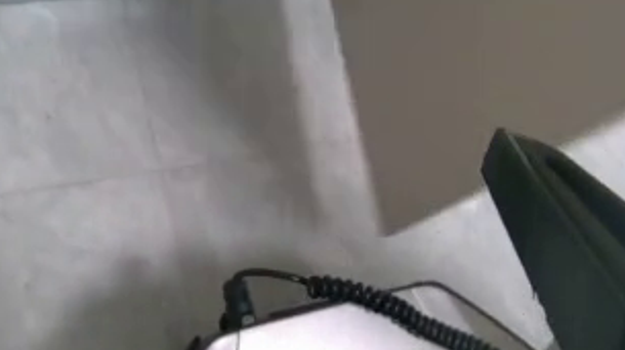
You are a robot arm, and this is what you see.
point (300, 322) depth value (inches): 23.1
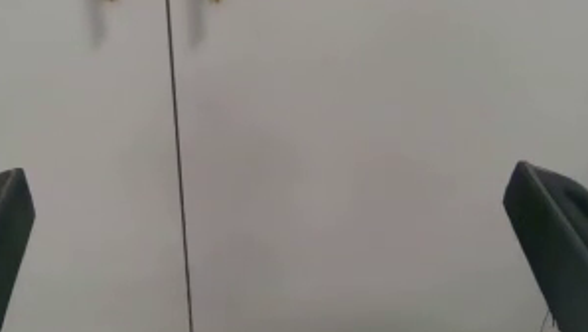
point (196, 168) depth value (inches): 22.4
